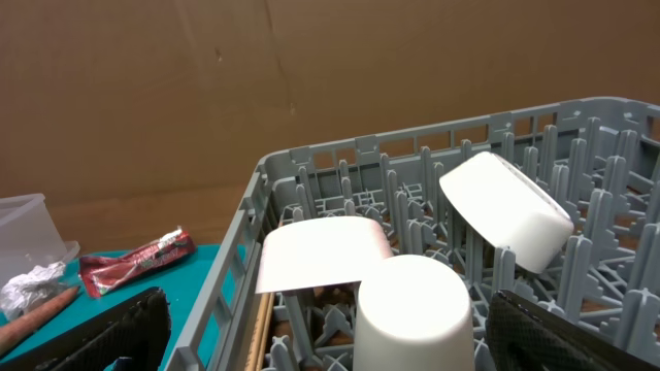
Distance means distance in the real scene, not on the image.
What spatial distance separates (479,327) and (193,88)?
55.8 cm

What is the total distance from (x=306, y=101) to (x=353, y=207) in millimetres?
229

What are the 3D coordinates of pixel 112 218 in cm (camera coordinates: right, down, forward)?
(-39.8, 6.5, 61.8)

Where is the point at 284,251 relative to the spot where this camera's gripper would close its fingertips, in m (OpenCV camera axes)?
(-0.032, 0.016, 0.157)

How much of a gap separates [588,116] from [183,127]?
2.123 ft

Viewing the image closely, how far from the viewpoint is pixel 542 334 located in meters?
0.071

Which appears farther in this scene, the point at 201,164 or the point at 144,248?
the point at 201,164

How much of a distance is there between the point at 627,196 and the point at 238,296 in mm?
444

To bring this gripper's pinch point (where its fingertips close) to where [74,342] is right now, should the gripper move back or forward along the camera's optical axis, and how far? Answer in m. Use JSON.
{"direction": "back", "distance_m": 0.032}

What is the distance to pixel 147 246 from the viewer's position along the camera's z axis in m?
0.432

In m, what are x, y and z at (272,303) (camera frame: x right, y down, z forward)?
(-0.053, 0.116, 0.324)

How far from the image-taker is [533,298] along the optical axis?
250mm

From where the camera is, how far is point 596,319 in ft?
0.831

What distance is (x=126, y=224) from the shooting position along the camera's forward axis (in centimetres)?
58.9

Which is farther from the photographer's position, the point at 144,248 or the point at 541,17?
the point at 541,17

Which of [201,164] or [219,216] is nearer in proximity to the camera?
[219,216]

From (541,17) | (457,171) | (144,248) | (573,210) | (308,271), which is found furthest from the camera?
(541,17)

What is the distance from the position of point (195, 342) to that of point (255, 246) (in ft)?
0.502

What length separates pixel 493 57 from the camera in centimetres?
51.7

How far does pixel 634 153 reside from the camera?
0.416m

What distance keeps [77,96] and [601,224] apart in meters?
0.801

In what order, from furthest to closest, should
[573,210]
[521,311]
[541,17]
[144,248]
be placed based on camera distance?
[541,17] → [144,248] → [573,210] → [521,311]

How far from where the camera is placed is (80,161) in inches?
26.77

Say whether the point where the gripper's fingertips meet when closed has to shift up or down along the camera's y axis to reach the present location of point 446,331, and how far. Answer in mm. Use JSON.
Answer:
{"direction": "down", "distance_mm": 31}

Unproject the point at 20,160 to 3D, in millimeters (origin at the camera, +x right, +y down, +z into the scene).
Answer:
(-644, -50, 695)

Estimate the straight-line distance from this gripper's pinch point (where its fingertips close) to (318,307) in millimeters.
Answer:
228

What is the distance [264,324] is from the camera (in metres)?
0.300
